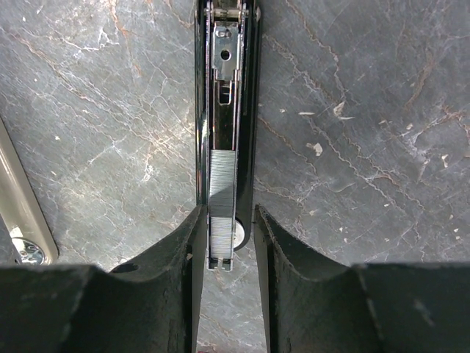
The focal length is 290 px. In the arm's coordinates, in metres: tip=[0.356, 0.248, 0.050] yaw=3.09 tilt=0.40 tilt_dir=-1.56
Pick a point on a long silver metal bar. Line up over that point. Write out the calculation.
Long silver metal bar: pixel (20, 211)
Where the gripper would land: (229, 204)
Error right in the picture ≈ -0.141 m
Error up in the picture ≈ -0.021 m
Picture right, in the arm's axes = (cos(yaw), sin(yaw)) = (cos(3.09), sin(3.09)) = (-0.999, 0.052)
Picture up, in the arm's axes = (-sin(yaw), cos(yaw)) = (-0.052, -0.999)
Move = error right * picture right + error up * picture up = -0.141 * (-0.999, 0.052) + (-0.021) * (-0.052, -0.999) = (0.142, 0.014) m
New position = tip + move = (0.356, 0.248) + (0.142, 0.014) = (0.498, 0.262) m
Length of the move = sqrt(0.142^2 + 0.014^2) = 0.143 m
Lined up before the move (within 0.02 m)? 0.143 >= 0.02, so no
